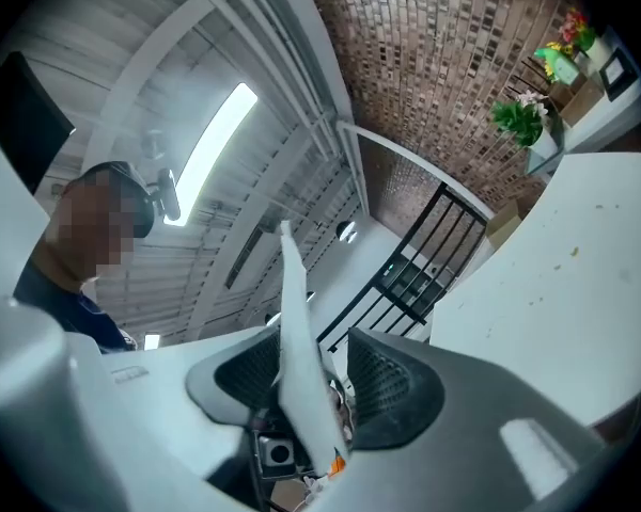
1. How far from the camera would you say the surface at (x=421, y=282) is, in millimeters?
Approximately 5700 millimeters.
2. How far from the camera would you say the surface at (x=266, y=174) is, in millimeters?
Approximately 1906 millimeters.
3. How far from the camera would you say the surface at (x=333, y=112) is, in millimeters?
Approximately 1715 millimeters.
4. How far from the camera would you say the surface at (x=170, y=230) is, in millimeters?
Approximately 1398 millimeters.
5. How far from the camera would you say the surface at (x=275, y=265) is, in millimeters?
Approximately 3566 millimeters.
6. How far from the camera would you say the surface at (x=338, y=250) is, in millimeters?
Approximately 5668 millimeters.
